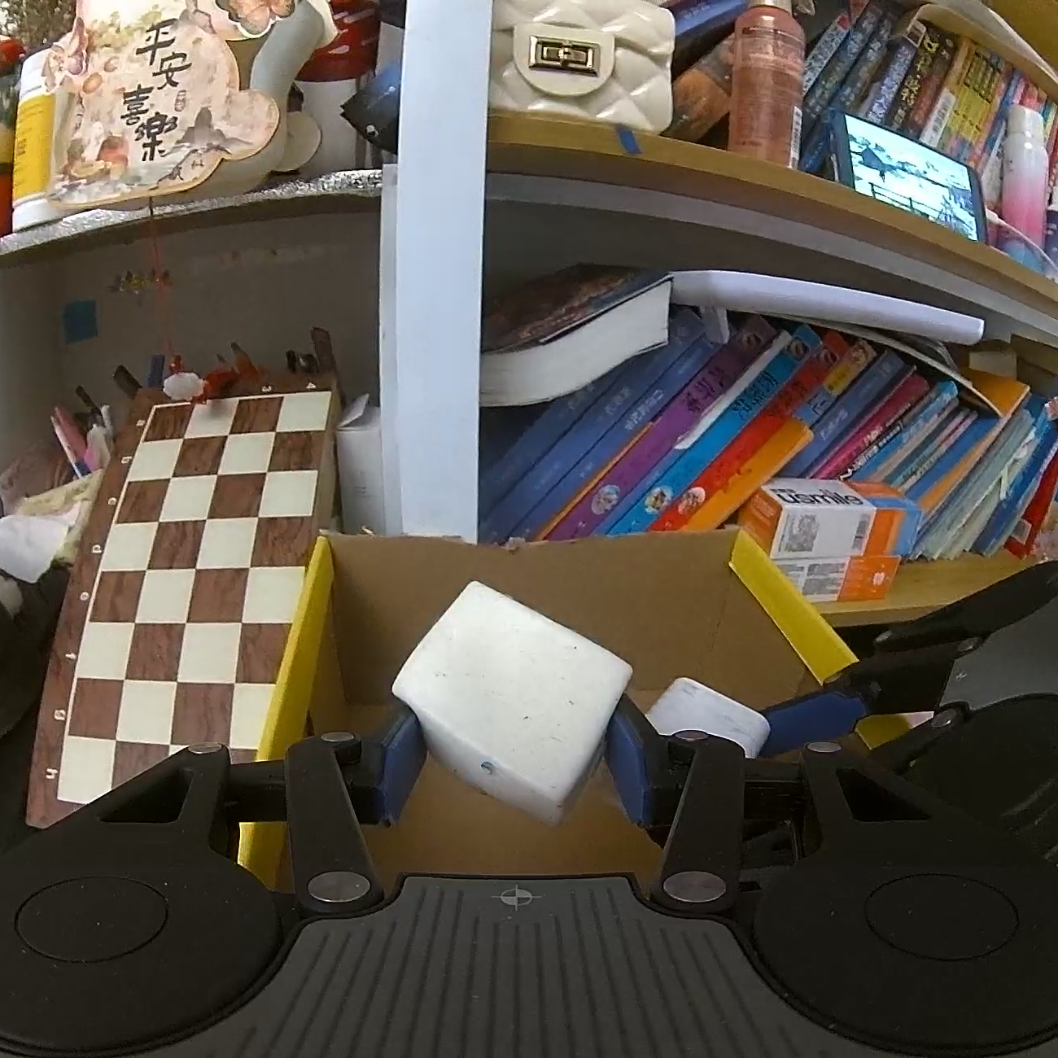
After spinning the image half a turn, is the cardboard box near (800, 519) on the left-hand side? -> Yes.
Which half of the frame is the better place to drop a tool that must not touch the cardboard box near (800, 519), right or left? -> Left.
